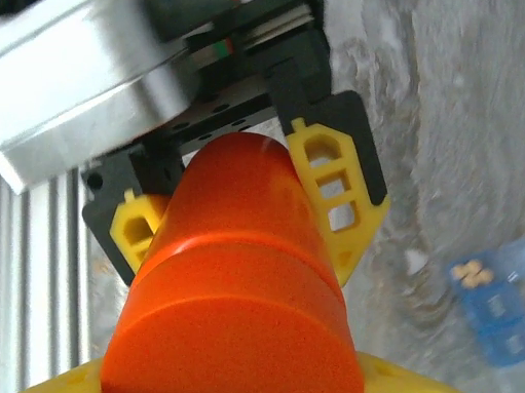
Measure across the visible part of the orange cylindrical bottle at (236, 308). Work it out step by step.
Physical span ≈ 4.5 cm
Edges: (112, 338), (337, 284)
Apparent span = √((337 − 112)² + (338 − 284)²) = 231 px
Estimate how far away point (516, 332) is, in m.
0.305
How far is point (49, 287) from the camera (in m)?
0.374
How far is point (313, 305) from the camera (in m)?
0.068
